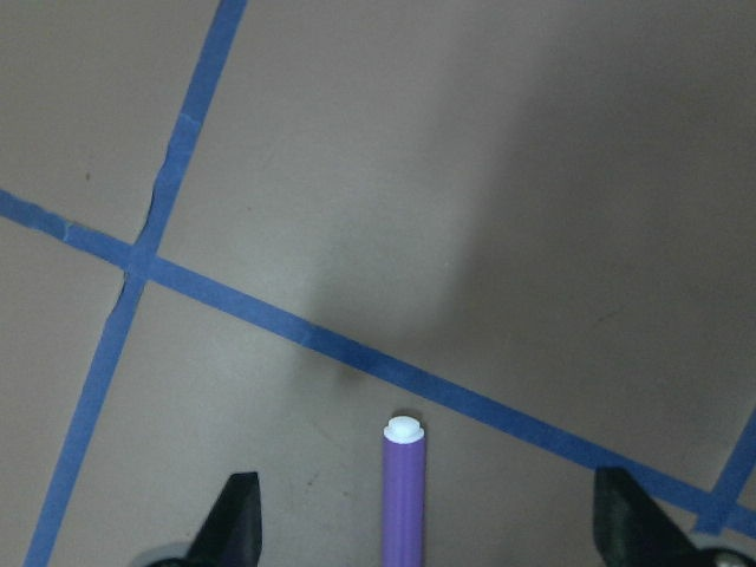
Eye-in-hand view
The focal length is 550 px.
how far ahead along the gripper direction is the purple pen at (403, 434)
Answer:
0.044 m.
